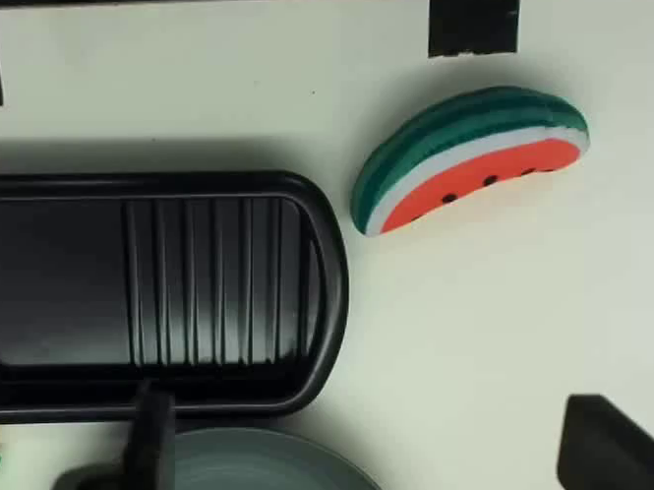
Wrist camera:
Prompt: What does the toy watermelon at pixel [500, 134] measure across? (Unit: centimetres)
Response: Something like 5.0 centimetres.

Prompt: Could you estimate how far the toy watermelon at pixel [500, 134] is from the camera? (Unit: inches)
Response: It's roughly 14.9 inches from the lens.

